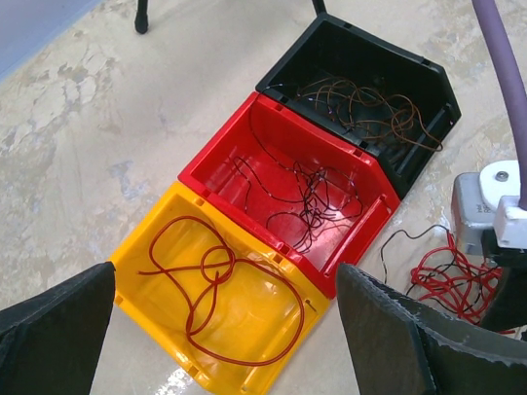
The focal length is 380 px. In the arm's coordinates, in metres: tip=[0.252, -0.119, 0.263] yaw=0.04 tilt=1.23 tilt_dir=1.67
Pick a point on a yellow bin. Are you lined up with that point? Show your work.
Yellow bin: at (252, 325)
Spot straight below the gripper: (271, 325)
Error right in the image: about -0.019 m
Error up in the image: about 0.000 m
Image right, in the arm's axes = (cos(yaw), sin(yaw)) = (cos(0.04), sin(0.04)) = (0.999, 0.040)
Image up, in the arm's axes = (-sin(yaw), cos(yaw)) = (-0.040, 0.999)
Move = error right * image right + error up * image up = -0.019 * (0.999, 0.040) + 0.000 * (-0.040, 0.999) = (-0.019, -0.001) m
Target = tip + move = (0.252, -0.119) + (-0.019, -0.001) = (0.233, -0.120) m
Distance to move = sqrt((-0.019)^2 + (-0.001)^2) = 0.019 m
Lined up (within 0.02 m)? 0.019 < 0.02, so yes
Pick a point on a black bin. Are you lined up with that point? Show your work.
Black bin: at (373, 80)
Spot straight below the gripper: (271, 325)
Error right in the image: about 0.122 m
Error up in the image: about 0.256 m
Image right, in the arm's axes = (cos(yaw), sin(yaw)) = (cos(0.04), sin(0.04)) = (0.999, 0.040)
Image up, in the arm's axes = (-sin(yaw), cos(yaw)) = (-0.040, 0.999)
Move = error right * image right + error up * image up = 0.122 * (0.999, 0.040) + 0.256 * (-0.040, 0.999) = (0.112, 0.261) m
Target = tip + move = (0.252, -0.119) + (0.112, 0.261) = (0.364, 0.142) m
Distance to move = sqrt(0.112^2 + 0.261^2) = 0.284 m
Lined up (within 0.02 m)? 0.284 >= 0.02, so no
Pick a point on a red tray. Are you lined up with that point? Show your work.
Red tray: at (265, 142)
Spot straight below the gripper: (271, 325)
Error right in the image: about 0.000 m
Error up in the image: about 0.192 m
Image right, in the arm's axes = (cos(yaw), sin(yaw)) = (cos(0.04), sin(0.04)) = (0.999, 0.040)
Image up, in the arm's axes = (-sin(yaw), cos(yaw)) = (-0.040, 0.999)
Move = error right * image right + error up * image up = 0.000 * (0.999, 0.040) + 0.192 * (-0.040, 0.999) = (-0.008, 0.192) m
Target = tip + move = (0.252, -0.119) + (-0.008, 0.192) = (0.244, 0.073) m
Distance to move = sqrt((-0.008)^2 + 0.192^2) = 0.192 m
Lined up (within 0.02 m)? 0.192 >= 0.02, so no
